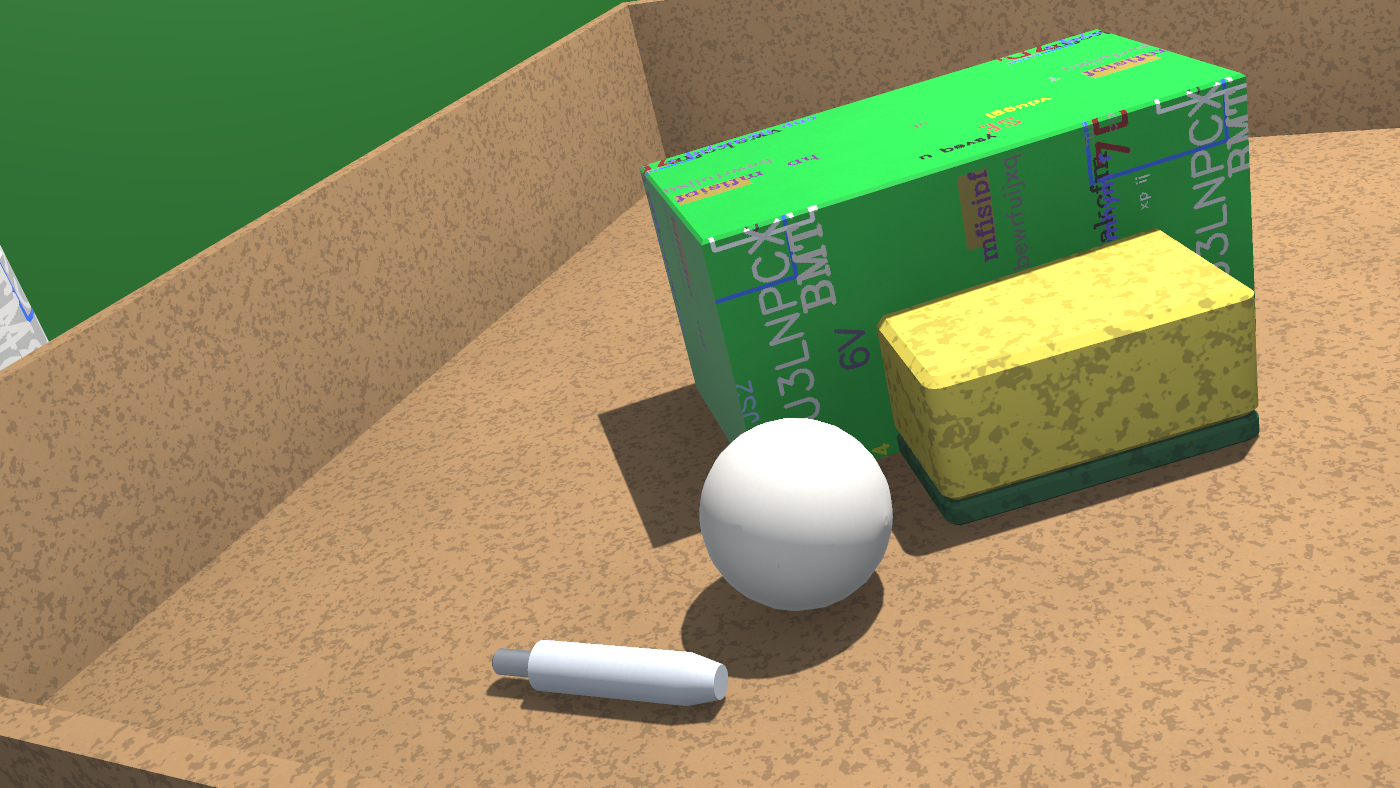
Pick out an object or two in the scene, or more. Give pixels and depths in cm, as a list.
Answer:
- plug [616,672]: 26.0 cm
- box [934,213]: 30.0 cm

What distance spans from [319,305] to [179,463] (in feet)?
0.21

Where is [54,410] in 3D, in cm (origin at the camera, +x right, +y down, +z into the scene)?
(-15.3, 0.4, 31.4)

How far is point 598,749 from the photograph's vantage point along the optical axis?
25.5 centimetres

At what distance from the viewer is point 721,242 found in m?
0.29

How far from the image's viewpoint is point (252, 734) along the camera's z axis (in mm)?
284

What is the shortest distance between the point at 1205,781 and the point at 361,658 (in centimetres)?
18.0

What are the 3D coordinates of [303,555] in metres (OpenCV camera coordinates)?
(-0.104, 0.042, 0.347)

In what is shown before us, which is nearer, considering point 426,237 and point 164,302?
point 164,302

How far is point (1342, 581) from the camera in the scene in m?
0.25

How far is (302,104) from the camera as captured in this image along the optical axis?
84.3 centimetres

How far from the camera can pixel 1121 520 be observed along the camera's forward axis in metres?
0.28

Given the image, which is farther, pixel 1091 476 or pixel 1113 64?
pixel 1113 64

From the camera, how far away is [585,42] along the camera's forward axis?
505mm

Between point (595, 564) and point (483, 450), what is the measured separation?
7.8 centimetres

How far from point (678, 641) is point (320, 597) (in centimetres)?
10.1

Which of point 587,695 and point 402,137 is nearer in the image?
point 587,695

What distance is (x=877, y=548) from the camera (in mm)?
264
